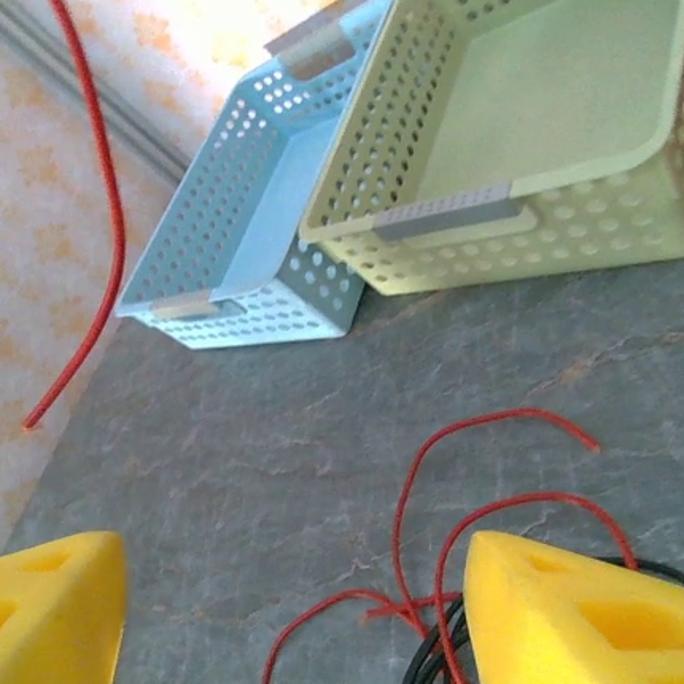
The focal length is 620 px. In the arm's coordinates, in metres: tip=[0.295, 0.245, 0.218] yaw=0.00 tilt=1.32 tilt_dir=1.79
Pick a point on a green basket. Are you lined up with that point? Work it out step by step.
Green basket: pixel (516, 142)
Where the gripper would land if lowered straight down: below the image
Error right in the image ≈ 0.036 m
Error up in the image ≈ 0.346 m
Image right, in the arm's axes = (cos(yaw), sin(yaw)) = (cos(0.00), sin(0.00)) = (1.000, 0.000)
Image up, in the arm's axes = (-sin(yaw), cos(yaw)) = (0.000, 1.000)
Move = error right × image right + error up × image up = 0.036 × (1.000, 0.000) + 0.346 × (0.000, 1.000) = (0.036, 0.346) m
Target = tip + move = (0.295, 0.245) + (0.036, 0.346) = (0.331, 0.591) m
Distance to move = √(0.036² + 0.346²) = 0.348 m
Lined up (within 0.02 m)? 0.348 ≥ 0.02, so no
